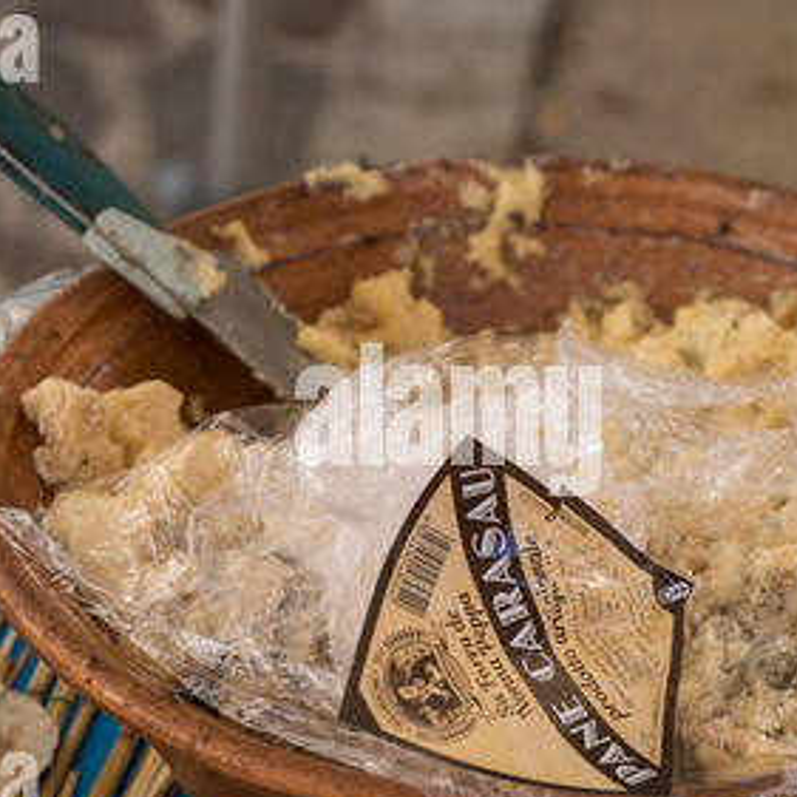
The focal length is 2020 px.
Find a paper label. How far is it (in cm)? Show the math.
Position in the image: (523, 636)
Endpoints: (401, 534), (670, 761)
Span in pixels = sqrt((670 - 401)^2 + (761 - 534)^2) = 352 px
Real span: about 10.5 cm
Depth = focal length * real span / span in pixels = 2020 * 10.5 / 352 = 60.3 cm
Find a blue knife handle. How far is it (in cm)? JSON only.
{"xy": [15, 129], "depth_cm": 68.3}
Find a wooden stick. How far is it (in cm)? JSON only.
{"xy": [52, 775], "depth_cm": 69.8}
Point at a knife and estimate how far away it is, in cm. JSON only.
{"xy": [103, 205], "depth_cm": 69.7}
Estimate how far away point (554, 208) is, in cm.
75.7
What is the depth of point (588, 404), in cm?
67.4
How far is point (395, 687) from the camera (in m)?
0.59
